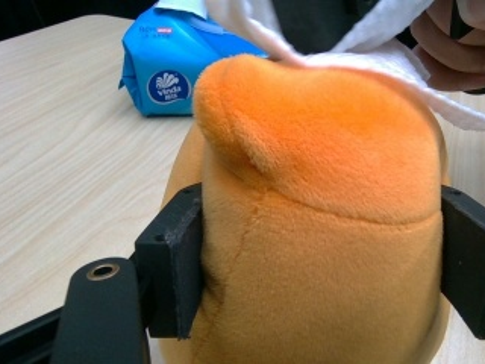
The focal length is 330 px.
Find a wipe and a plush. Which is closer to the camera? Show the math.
Wipe: pixel (369, 50), depth ≈ 10.4 cm
Plush: pixel (312, 153), depth ≈ 6.6 cm
Compare the depths: 6.6 < 10.4
Closer: plush
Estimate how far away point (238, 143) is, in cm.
6.6
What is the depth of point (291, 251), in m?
0.07
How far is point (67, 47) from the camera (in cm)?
41.1
